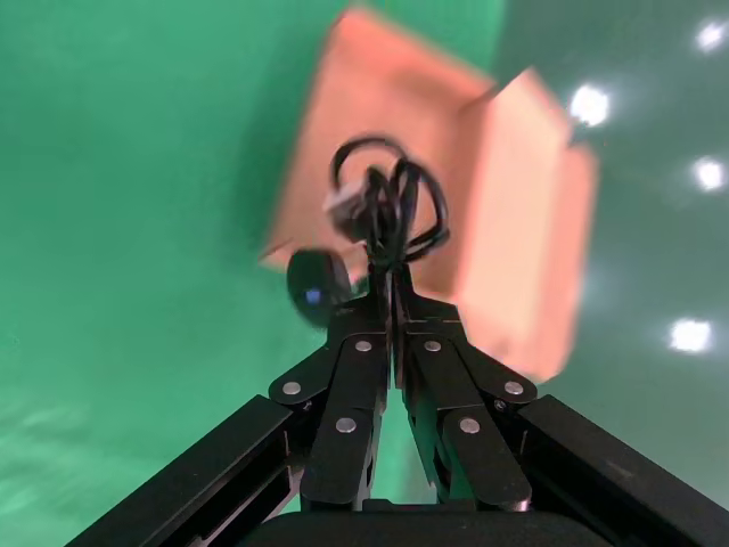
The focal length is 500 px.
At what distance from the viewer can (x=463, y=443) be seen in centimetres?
8.7

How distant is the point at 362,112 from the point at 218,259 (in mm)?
198

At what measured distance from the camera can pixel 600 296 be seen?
651mm

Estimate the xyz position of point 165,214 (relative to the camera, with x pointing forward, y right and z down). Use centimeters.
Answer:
(39.2, -15.8, -4.6)

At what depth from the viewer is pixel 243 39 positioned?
1.410ft

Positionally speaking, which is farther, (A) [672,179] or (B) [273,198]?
(A) [672,179]

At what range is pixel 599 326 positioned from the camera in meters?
0.648

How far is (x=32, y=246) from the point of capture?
0.352m

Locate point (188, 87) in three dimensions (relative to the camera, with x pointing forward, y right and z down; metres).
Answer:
(0.407, -0.145, -0.153)

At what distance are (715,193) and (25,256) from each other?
896mm

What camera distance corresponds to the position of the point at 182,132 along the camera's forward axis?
0.402 metres

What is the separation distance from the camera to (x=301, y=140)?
448mm

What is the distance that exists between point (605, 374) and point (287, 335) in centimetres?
44.7

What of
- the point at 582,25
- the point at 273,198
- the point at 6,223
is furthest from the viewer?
the point at 582,25

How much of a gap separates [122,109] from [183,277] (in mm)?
138

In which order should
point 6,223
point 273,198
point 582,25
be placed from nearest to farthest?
1. point 6,223
2. point 273,198
3. point 582,25

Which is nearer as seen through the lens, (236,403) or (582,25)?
(236,403)

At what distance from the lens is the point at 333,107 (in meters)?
0.463

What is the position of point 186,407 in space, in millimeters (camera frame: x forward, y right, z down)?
(394, -143, 107)

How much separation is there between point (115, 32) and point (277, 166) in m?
0.160

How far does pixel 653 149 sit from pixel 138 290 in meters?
0.680

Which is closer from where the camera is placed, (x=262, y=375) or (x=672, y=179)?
(x=262, y=375)

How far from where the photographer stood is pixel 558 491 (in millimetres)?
91
